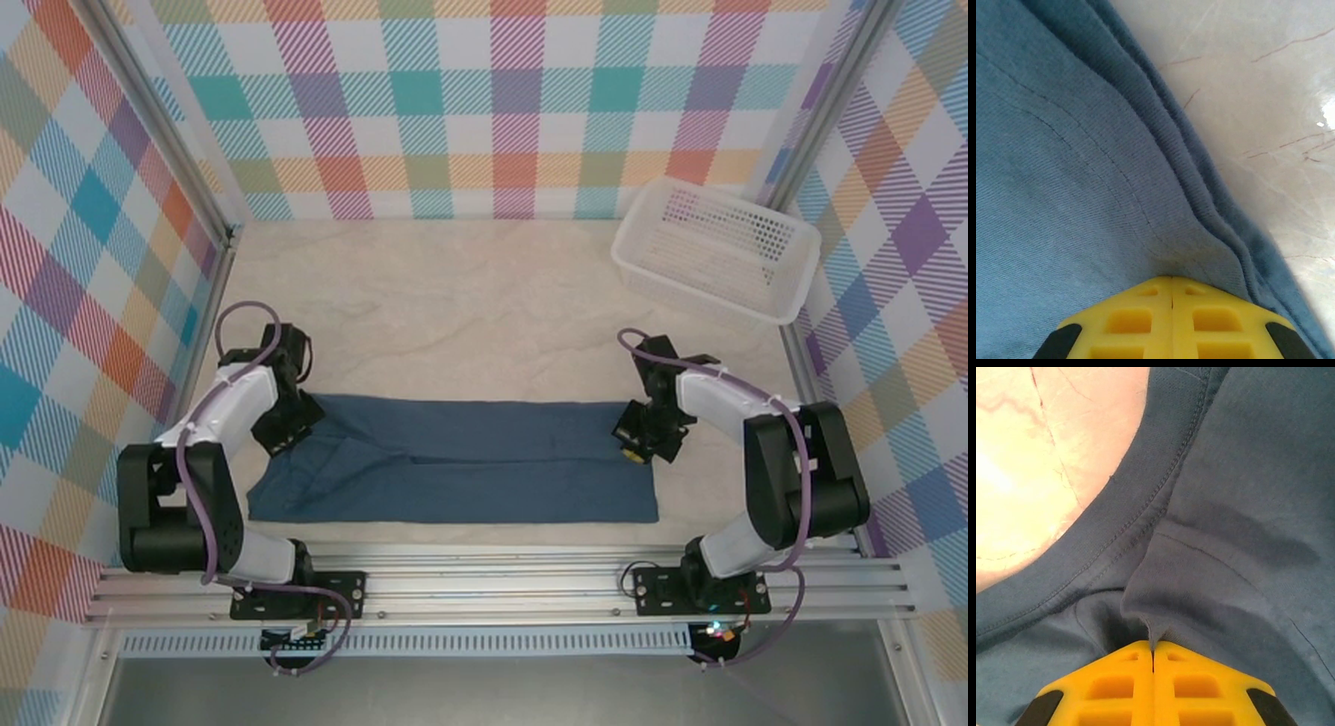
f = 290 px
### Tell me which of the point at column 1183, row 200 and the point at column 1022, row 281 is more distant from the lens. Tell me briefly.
The point at column 1022, row 281.

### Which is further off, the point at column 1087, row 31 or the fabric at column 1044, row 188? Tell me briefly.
the fabric at column 1044, row 188

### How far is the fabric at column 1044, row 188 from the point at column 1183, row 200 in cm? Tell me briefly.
About 3.5 cm apart.

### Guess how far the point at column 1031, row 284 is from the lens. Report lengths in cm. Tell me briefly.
It's about 9.8 cm away.

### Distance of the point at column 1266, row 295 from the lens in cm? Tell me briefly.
7.9 cm from the camera.

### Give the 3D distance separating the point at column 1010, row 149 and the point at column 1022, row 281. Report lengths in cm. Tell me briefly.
Somewhere around 5.0 cm.

